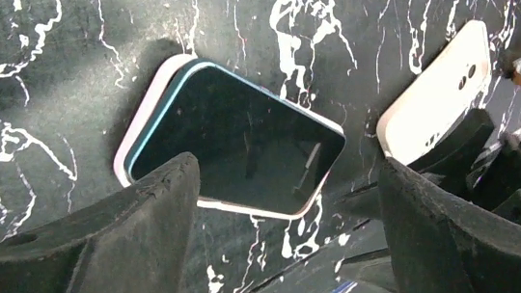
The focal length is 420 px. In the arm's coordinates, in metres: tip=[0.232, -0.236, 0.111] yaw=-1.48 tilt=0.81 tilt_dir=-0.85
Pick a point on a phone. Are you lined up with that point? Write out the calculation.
Phone: at (265, 146)
Going straight down, the gripper lands at: (192, 101)
Error right in the image ≈ 0.046 m
Error up in the image ≈ -0.043 m
Image right, in the arm's axes = (cos(yaw), sin(yaw)) = (cos(-1.48), sin(-1.48)) = (0.091, -0.996)
Image up, in the arm's axes = (-sin(yaw), cos(yaw)) = (0.996, 0.091)
Move = error right · image right + error up · image up = 0.046 · (0.091, -0.996) + (-0.043) · (0.996, 0.091) = (-0.039, -0.050) m
Goal = tip + move = (0.232, -0.236) + (-0.039, -0.050) = (0.193, -0.286) m
Distance to move = √((-0.039)² + (-0.050)²) = 0.063 m
Lined up (within 0.02 m)? 0.063 ≥ 0.02, so no
